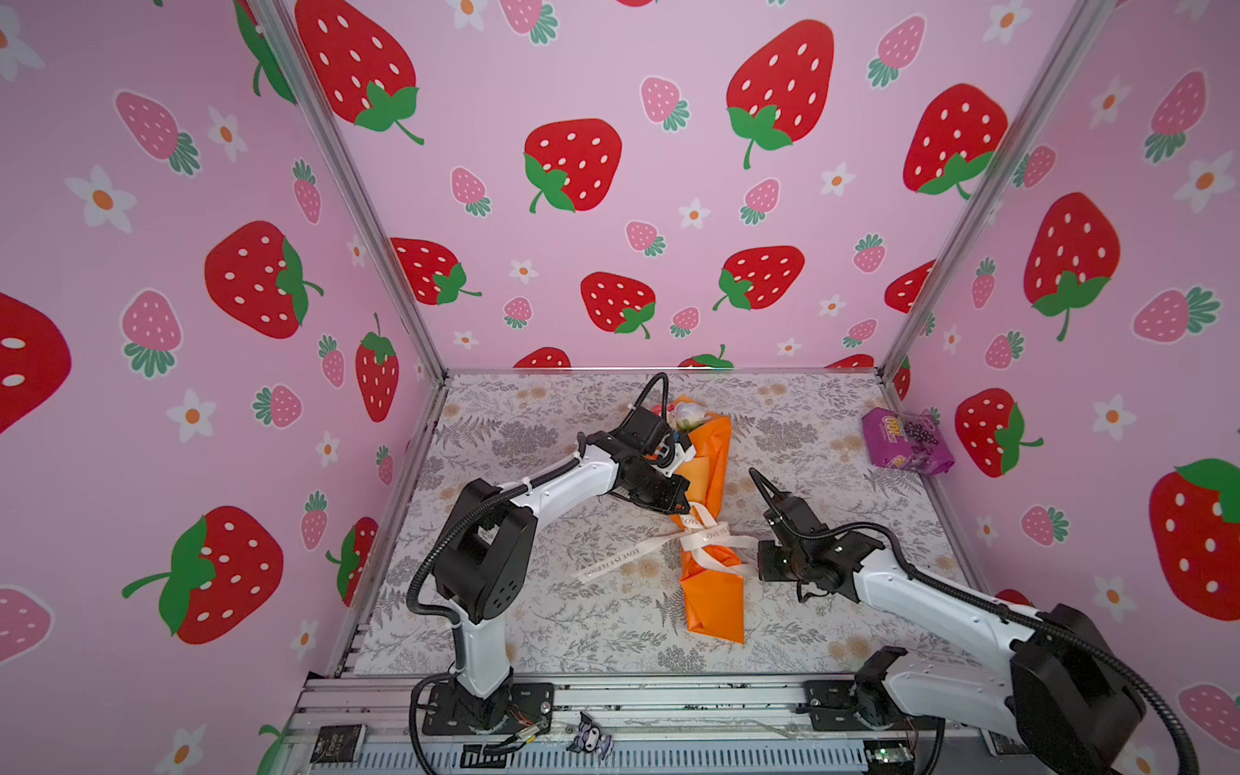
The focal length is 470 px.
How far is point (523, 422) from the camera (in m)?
1.14
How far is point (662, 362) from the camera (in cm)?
126.7
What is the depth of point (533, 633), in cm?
82.9
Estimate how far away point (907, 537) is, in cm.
94.8
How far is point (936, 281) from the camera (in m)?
1.04
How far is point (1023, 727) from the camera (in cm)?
44.5
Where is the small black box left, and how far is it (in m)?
(334, 743), 0.706 m
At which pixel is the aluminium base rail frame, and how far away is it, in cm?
(344, 724), 73.3 cm
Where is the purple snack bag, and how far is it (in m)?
(905, 442), 1.021 m
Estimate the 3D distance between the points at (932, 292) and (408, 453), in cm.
127.1
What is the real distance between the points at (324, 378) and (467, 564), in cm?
54.9
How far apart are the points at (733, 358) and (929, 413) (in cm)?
47.8
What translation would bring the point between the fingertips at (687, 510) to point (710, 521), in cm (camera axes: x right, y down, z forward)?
4.3, 2.0, -0.2
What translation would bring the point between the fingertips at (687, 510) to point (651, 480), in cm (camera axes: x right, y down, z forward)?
-7.0, -6.9, -9.9
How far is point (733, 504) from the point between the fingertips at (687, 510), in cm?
15.5
